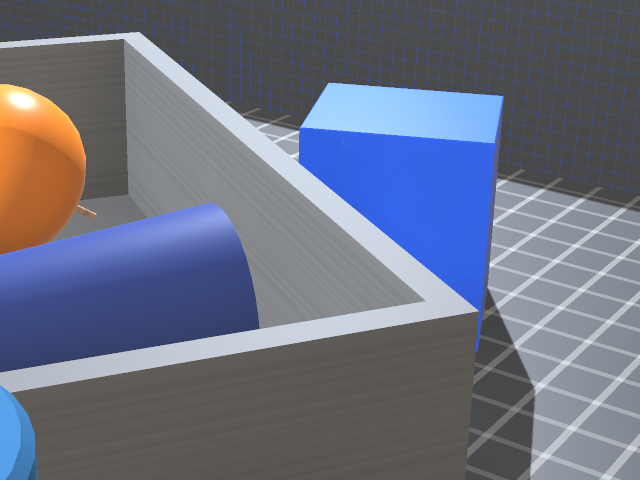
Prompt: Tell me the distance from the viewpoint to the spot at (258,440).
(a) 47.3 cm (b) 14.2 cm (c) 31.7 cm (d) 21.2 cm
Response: c

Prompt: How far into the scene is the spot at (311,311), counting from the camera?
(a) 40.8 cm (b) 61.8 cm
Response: a

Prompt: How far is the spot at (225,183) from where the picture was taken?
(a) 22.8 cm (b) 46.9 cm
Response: b

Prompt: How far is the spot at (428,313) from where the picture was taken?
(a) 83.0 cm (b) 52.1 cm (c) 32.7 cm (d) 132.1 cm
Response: c

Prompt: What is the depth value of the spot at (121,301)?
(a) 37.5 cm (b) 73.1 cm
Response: a

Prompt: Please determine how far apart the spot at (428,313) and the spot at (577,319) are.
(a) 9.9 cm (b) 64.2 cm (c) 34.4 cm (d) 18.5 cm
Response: d

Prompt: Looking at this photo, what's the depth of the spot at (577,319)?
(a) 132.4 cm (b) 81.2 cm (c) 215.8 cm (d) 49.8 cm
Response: d

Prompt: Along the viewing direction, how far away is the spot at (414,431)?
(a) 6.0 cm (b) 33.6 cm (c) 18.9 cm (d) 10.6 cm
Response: b

